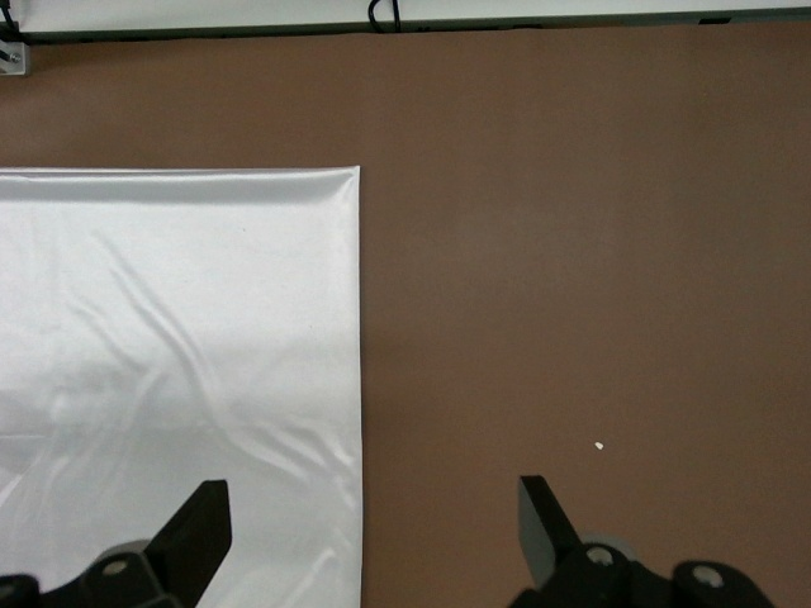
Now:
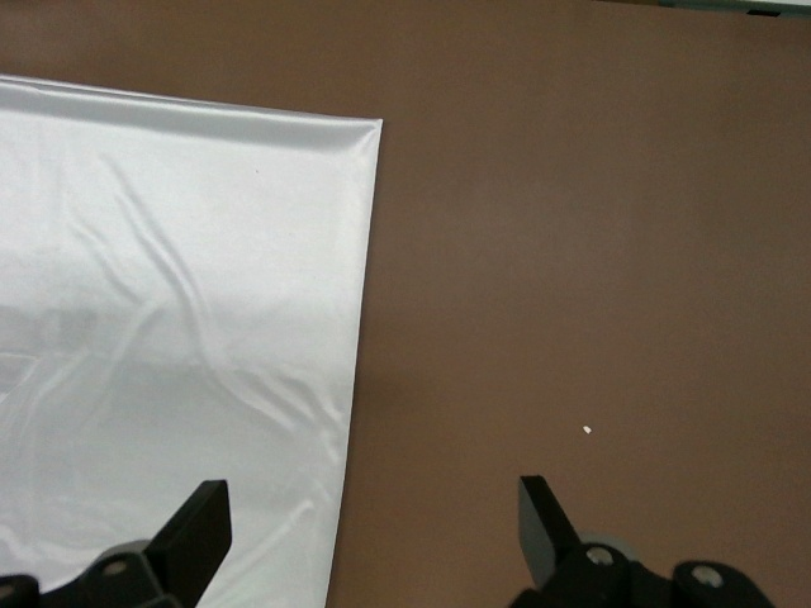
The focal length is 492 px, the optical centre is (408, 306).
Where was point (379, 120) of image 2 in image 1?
[357, 167]
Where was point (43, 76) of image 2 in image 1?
[32, 164]
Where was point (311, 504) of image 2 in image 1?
[332, 552]
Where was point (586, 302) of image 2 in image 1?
[580, 318]
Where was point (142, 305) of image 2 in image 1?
[146, 373]
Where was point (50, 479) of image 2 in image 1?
[70, 557]
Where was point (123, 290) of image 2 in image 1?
[126, 360]
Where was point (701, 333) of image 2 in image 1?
[699, 336]
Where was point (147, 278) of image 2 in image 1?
[148, 345]
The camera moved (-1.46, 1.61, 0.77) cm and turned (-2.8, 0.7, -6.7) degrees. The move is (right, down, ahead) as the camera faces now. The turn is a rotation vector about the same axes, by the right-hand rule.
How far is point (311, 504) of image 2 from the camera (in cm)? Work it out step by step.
Match in image 1: (332, 552)
Lens distortion: small
Without the rotation = (332, 552) rotated by (2.8, -0.7, 6.7) degrees = (301, 513)
Parallax in x = 301 - 311 = -10 px
Pixels from centre = 301 - 408 = -107 px
Depth = (focal length * move right - pixels from centre * move ahead) / parallax = (492 * (-1.46) - (-107) * 0.77) / (-10) = (-718.32 - (-82.39)) / (-10) = -635.93 / (-10) = 63.6 cm
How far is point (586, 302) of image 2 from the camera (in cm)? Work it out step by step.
Match in image 1: (580, 318)
Lens distortion: small
Without the rotation = (580, 318) rotated by (2.8, -0.7, 6.7) degrees = (572, 314)
Parallax in x = 572 - 586 = -14 px
Pixels from centre = 572 - 408 = 164 px
Depth = (focal length * move right - pixels from centre * move ahead) / parallax = (492 * (-1.46) - 164 * 0.77) / (-14) = (-718.32 - 126.28) / (-14) = -844.6 / (-14) = 60.3 cm
